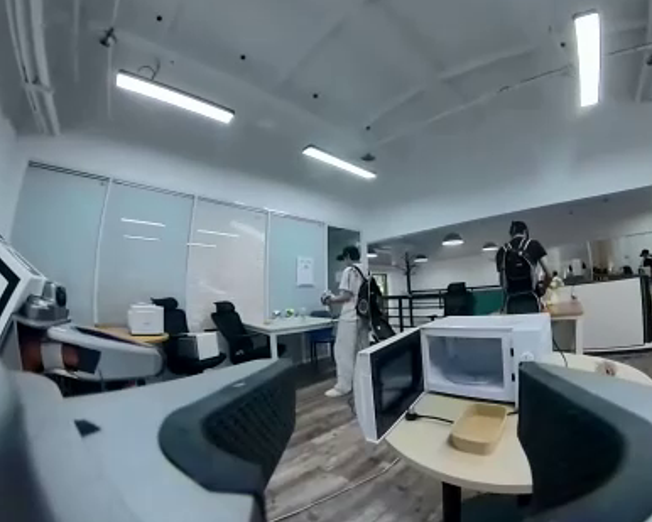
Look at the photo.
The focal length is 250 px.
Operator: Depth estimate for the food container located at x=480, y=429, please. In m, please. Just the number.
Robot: 0.52
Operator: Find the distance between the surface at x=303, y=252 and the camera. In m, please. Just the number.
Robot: 4.40
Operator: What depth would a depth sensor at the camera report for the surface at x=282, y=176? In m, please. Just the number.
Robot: 4.34
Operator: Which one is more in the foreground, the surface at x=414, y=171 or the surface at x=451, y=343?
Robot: surface at x=451, y=343
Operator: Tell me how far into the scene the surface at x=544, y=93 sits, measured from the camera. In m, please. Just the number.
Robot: 2.20
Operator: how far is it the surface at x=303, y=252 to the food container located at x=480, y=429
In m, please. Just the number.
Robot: 4.00
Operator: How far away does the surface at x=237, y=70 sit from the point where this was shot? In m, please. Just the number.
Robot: 2.77
